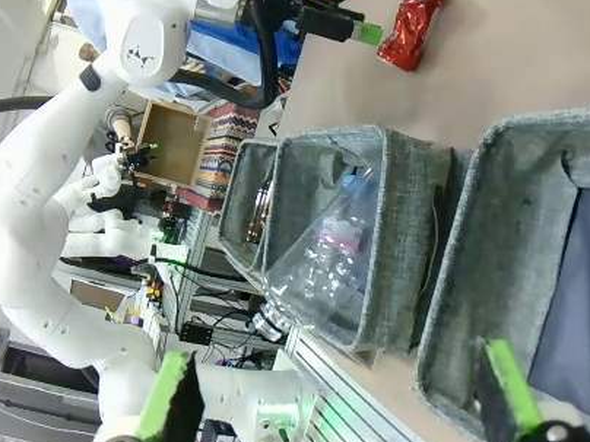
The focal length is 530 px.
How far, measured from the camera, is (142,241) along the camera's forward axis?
261.5 centimetres

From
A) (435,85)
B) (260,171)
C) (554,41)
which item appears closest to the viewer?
(554,41)

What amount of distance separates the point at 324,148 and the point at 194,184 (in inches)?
76.27

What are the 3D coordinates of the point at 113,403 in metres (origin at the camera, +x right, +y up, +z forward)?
(-0.338, -0.337, 0.896)

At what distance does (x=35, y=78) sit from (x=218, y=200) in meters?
4.374

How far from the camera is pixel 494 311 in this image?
400 millimetres

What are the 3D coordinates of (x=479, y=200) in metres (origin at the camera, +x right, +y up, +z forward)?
(0.139, 0.015, 0.380)

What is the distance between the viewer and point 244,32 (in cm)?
119.6

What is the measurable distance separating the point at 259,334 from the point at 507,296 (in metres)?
2.272

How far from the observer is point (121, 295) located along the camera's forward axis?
3.276 metres

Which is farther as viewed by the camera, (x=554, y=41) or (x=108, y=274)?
(x=108, y=274)

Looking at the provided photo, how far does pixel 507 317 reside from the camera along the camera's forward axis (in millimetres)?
399

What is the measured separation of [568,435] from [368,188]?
59.1 centimetres

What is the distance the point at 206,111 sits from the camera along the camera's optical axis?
2694 mm

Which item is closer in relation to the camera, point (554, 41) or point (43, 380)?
point (554, 41)

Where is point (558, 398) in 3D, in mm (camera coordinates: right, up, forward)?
(192, -133, 339)

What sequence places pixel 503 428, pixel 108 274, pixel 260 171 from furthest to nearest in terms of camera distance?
pixel 108 274 → pixel 260 171 → pixel 503 428

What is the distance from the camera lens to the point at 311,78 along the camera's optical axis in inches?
40.68

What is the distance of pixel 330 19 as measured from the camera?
22.34 inches

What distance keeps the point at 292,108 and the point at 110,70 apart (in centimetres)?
53.9

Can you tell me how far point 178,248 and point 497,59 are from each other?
213.3 cm

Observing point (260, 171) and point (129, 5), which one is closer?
point (129, 5)

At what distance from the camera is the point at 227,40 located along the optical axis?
1.216 metres
